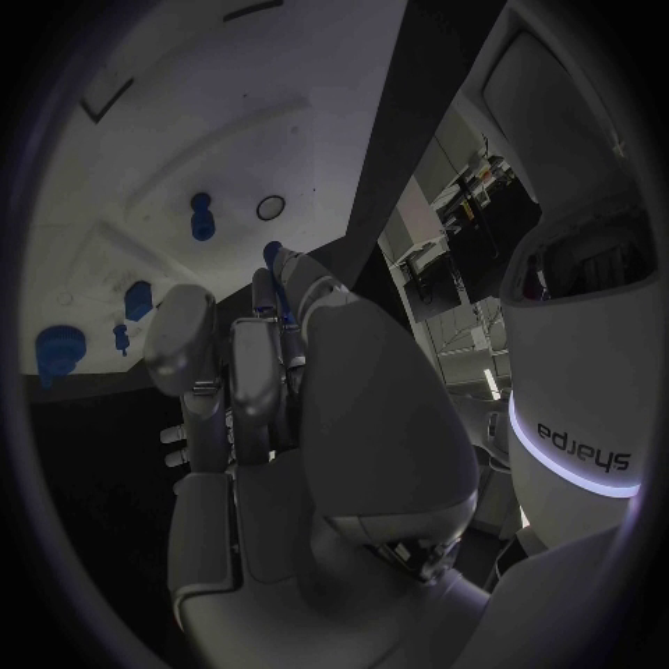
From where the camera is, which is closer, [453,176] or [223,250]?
[223,250]

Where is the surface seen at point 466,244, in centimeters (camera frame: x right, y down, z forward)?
(74.6, -39.3, 82.3)

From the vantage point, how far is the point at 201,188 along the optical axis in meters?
0.078

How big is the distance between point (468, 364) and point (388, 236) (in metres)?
2.969

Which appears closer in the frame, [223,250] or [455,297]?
[223,250]

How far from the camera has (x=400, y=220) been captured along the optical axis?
1.148m

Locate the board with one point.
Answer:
[167,126]

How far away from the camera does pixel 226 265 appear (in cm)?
15.6

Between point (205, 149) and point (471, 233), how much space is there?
113.7 cm

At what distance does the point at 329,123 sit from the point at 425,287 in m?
1.561

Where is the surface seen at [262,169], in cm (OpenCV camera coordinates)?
(-4.0, -7.9, 9.2)

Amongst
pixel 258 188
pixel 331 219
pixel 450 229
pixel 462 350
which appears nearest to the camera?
pixel 258 188

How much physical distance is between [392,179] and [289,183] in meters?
0.123

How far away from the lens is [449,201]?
85.3 centimetres

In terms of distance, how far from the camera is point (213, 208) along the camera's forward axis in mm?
95

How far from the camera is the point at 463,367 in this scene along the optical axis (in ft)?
10.143

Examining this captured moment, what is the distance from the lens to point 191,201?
0.080 meters

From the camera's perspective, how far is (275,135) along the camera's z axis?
7.7cm
